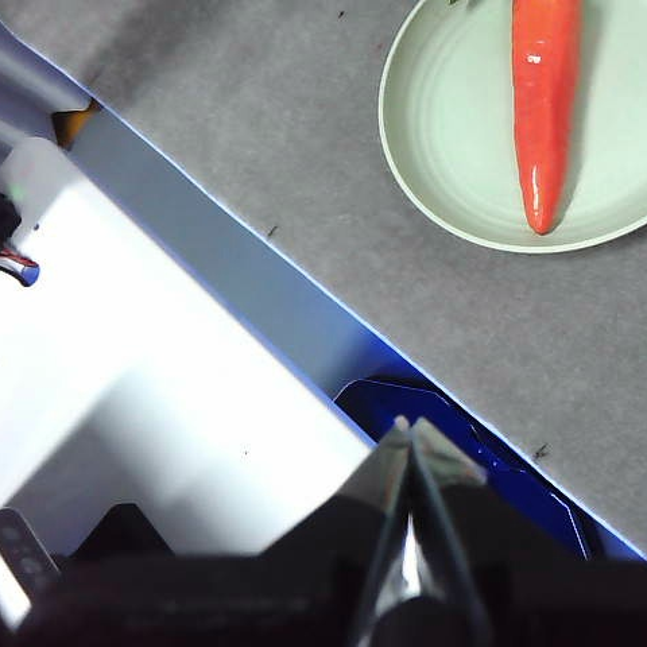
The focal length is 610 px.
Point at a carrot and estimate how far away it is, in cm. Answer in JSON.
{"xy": [546, 26], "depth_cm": 32.2}
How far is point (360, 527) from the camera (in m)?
0.086
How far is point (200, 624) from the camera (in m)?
0.053
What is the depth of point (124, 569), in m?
0.056
